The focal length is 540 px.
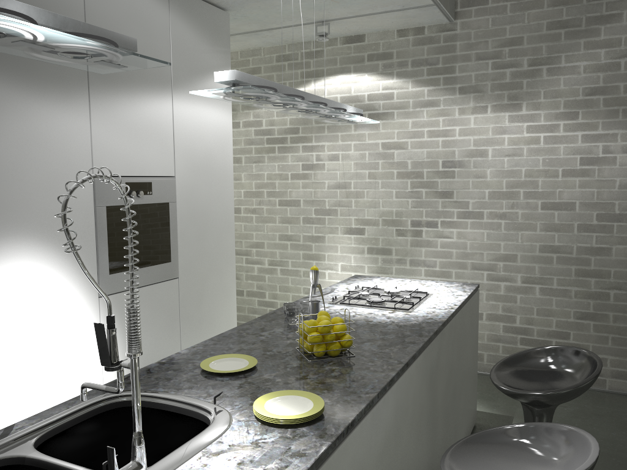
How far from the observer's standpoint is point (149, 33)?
11.3 feet

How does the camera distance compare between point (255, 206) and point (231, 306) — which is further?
point (255, 206)

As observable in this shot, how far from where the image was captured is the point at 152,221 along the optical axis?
11.5 feet

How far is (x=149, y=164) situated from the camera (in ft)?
11.4

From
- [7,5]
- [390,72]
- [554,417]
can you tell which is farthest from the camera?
[390,72]

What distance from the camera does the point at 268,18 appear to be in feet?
14.5

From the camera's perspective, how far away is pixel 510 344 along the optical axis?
4586 mm

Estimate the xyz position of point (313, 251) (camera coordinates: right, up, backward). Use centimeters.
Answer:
(0, -16, -532)

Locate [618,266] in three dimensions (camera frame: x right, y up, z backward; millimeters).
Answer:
(2346, -243, -4182)

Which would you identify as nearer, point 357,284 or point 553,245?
point 357,284

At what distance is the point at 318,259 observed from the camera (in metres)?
5.30

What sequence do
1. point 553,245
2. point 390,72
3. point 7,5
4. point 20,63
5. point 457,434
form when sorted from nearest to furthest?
point 7,5, point 20,63, point 457,434, point 553,245, point 390,72

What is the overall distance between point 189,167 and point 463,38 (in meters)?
2.52

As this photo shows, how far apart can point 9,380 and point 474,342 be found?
2.71 m

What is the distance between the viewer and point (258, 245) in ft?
18.3

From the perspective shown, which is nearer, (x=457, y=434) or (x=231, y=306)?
(x=457, y=434)

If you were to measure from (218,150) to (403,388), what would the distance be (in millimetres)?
2628

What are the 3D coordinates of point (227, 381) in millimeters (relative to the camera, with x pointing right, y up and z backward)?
(-305, -520, -1924)

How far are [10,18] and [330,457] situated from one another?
1.31 metres

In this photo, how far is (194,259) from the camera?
3.92 meters

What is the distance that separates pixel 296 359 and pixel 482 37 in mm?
3446

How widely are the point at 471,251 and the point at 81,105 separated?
3.23 m

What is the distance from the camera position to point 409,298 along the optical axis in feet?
10.3
